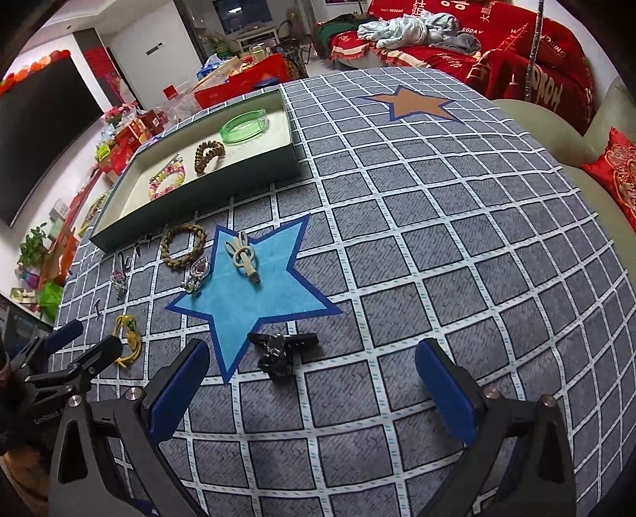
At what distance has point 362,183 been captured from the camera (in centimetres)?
20.1

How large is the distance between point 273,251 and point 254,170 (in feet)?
0.282

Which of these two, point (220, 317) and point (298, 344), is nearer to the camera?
point (298, 344)

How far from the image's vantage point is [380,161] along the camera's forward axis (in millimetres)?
212

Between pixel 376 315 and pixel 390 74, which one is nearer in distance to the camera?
pixel 376 315

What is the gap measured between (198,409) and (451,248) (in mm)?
208

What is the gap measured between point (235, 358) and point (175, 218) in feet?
0.581

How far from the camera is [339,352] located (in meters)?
0.137

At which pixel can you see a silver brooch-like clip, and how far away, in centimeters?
(196,274), 18.4 centimeters

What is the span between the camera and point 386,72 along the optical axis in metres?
0.361

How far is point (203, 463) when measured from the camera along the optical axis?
11.2 centimetres

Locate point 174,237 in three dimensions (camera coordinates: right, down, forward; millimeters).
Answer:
(-140, -36, 222)

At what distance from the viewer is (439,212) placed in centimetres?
17.1

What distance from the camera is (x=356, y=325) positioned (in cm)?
14.3

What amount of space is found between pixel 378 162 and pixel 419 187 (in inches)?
1.95

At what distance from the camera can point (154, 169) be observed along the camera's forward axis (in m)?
0.332

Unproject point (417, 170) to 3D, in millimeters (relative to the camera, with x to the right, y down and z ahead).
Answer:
(99, -95, 198)

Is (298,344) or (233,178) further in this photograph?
(233,178)

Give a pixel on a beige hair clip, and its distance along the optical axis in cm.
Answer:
(244, 256), 18.3 cm
